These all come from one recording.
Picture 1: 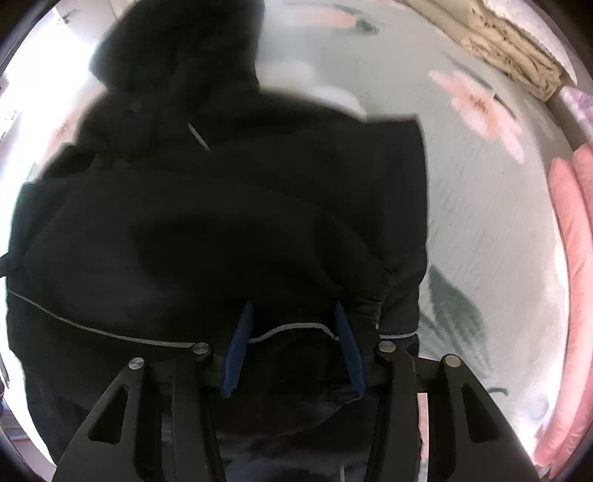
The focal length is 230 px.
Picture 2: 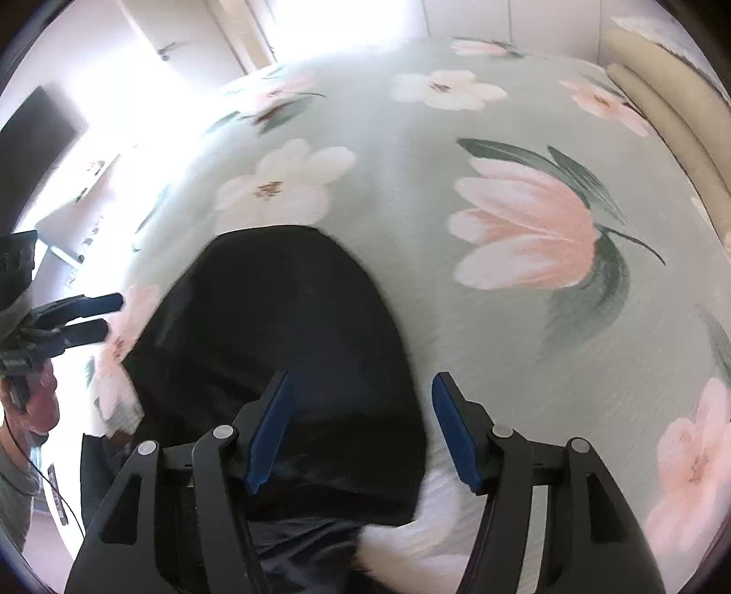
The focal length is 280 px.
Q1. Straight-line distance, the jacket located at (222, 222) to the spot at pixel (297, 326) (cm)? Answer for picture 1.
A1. Just about 6.4 centimeters.

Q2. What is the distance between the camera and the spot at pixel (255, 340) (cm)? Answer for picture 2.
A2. That's 18.9 centimeters.

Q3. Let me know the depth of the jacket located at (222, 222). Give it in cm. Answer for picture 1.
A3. Roughly 10.9 centimeters from the viewpoint.

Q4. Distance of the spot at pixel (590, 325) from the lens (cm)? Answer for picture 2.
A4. Depth: 15.2 centimeters.

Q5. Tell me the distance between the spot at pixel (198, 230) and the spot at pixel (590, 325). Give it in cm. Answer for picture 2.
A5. It's about 40.4 centimeters.

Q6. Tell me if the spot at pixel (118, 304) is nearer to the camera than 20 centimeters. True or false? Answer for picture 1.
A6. True

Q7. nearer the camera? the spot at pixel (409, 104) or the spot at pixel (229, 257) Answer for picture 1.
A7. The closer one is the spot at pixel (229, 257).

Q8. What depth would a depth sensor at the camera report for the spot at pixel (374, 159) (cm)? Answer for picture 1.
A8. Maybe 14.3 centimeters.

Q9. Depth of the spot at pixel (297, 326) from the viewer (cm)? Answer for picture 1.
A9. Looks like 11.1 centimeters.

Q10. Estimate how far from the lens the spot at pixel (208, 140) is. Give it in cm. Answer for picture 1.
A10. About 15.3 centimeters from the camera.

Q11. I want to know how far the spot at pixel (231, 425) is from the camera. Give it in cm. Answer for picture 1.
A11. 8.6 centimeters from the camera.

